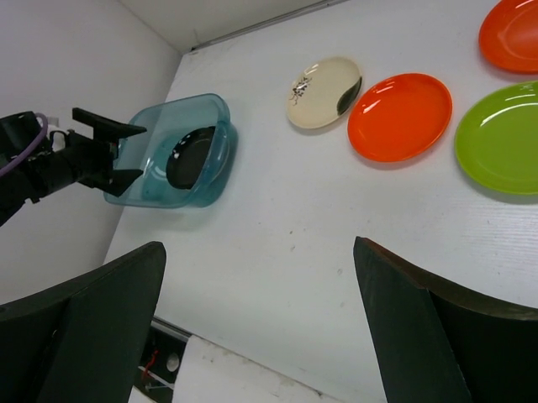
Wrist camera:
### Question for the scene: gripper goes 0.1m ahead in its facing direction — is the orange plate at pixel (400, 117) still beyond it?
yes

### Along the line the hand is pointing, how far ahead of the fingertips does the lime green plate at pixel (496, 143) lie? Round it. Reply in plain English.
Looks like 0.24m.

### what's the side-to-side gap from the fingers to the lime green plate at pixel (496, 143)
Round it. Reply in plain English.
From here, 0.29m to the right.

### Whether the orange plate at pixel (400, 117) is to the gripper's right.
yes

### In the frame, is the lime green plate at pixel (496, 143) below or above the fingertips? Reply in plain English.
The lime green plate at pixel (496, 143) appears above the fingertips in the frame.

